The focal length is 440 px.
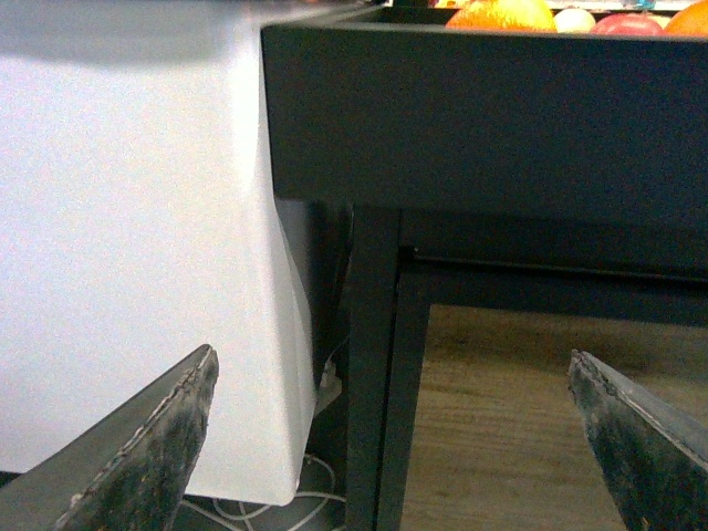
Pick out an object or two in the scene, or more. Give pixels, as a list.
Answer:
- white panel (134, 220)

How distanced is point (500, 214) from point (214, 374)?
7.29 inches

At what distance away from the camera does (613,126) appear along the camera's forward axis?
207mm

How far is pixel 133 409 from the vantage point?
75 mm

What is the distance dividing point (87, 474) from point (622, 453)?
0.301ft

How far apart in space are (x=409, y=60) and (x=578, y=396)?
166 mm

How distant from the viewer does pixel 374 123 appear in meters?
0.22

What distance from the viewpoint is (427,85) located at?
0.21 metres

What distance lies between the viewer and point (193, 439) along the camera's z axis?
8.9cm

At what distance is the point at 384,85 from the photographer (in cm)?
21.1

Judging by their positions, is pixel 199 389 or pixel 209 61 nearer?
pixel 199 389

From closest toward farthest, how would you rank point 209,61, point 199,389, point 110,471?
1. point 110,471
2. point 199,389
3. point 209,61

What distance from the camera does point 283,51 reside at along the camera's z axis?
0.21 meters

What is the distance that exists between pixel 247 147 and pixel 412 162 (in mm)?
85

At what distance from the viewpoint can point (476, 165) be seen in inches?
8.81

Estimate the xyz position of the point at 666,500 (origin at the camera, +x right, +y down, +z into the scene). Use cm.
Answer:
(5.3, 3.9, 7.4)

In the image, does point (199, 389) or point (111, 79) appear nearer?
point (199, 389)

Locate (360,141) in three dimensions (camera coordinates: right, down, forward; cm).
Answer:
(0.3, -6.7, 22.7)
